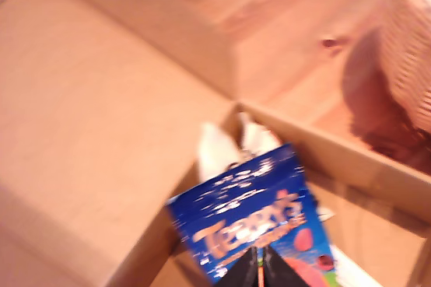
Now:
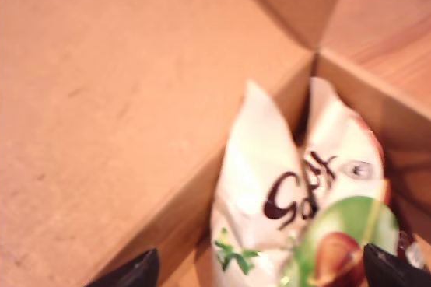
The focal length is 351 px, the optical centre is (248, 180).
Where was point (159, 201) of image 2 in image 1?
[174, 188]
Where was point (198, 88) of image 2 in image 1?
[182, 131]
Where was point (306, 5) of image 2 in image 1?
[226, 81]
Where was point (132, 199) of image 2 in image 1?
[161, 189]
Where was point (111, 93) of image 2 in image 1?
[141, 142]
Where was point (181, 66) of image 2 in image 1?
[171, 122]
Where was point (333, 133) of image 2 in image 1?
[256, 139]
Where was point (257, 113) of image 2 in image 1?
[212, 137]
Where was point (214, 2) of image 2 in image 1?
[181, 89]
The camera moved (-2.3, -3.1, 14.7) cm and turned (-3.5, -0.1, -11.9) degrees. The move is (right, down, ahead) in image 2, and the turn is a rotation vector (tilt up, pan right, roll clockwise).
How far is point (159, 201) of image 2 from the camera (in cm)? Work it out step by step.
Same point in image 1: (174, 188)
Lens distortion: small
Without the rotation = (174, 188) rotated by (3.5, 0.1, 11.9) degrees = (177, 151)
Parallax in y = 151 - 201 = -50 px
Pixels from centre = 151 - 180 = -29 px
Depth = (focal length * move down - pixels from centre * move ahead) / parallax = (351 * (-3.1) - (-29) * 14.7) / (-50) = (-1088.1 - (-426.3)) / (-50) = -661.8 / (-50) = 13.2 cm
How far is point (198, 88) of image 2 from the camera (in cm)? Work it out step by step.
Same point in image 1: (182, 131)
Lens distortion: small
Without the rotation = (182, 131) rotated by (3.5, 0.1, 11.9) degrees = (196, 96)
Parallax in y = 96 - 88 = 8 px, too small to triangulate
Depth ≈ 14.6 cm
